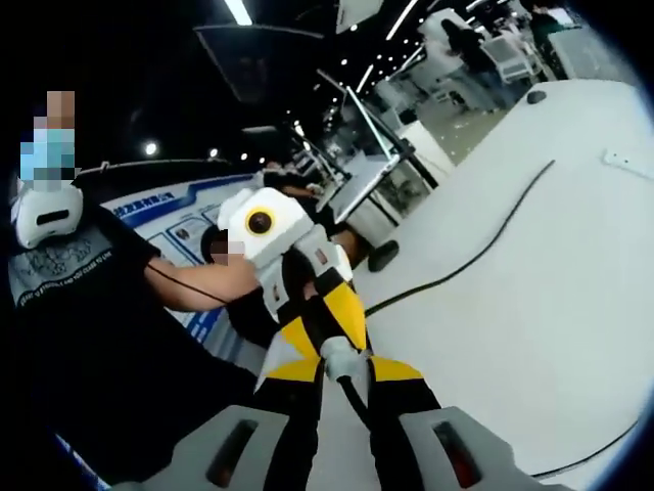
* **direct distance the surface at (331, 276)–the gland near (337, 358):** 6.7 cm
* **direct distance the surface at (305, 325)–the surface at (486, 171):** 54.9 cm
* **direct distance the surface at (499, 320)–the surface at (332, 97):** 548.7 cm
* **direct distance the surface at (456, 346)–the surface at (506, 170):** 40.8 cm
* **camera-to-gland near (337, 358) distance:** 11.9 cm
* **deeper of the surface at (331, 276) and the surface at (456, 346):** the surface at (456, 346)
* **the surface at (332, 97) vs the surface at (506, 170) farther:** the surface at (332, 97)
